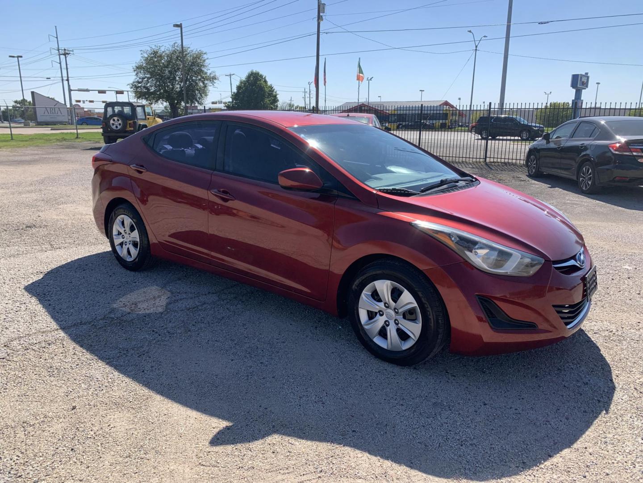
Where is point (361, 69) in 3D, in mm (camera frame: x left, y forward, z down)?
(-3085, 38125, -13438)

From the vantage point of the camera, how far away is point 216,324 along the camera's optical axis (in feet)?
12.9

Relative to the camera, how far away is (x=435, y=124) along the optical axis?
21594 millimetres

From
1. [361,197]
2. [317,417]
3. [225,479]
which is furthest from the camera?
[361,197]

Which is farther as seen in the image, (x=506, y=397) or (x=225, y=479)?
(x=506, y=397)

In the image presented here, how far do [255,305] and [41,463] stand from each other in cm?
214

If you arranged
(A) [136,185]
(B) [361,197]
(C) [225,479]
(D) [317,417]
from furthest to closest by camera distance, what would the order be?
(A) [136,185] → (B) [361,197] → (D) [317,417] → (C) [225,479]

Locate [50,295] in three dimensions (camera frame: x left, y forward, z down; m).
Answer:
(2.48, 4.47, 0.49)

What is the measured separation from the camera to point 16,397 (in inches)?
115

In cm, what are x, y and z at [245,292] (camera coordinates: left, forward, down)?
(71, 461, 48)

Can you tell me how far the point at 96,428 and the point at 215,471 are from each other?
0.78m

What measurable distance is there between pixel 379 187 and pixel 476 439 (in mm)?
1747

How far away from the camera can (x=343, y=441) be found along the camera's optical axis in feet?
8.56

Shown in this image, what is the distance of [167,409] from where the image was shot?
9.37ft

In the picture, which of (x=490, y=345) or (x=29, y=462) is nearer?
(x=29, y=462)

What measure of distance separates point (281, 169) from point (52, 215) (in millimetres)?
5543

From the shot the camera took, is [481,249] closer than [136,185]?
Yes

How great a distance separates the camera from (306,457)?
248cm

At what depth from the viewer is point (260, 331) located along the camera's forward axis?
3.83 meters

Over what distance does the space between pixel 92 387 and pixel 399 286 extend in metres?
2.04

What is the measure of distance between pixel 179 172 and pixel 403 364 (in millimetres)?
2574

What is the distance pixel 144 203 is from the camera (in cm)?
468

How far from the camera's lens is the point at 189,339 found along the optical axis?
3.70 m
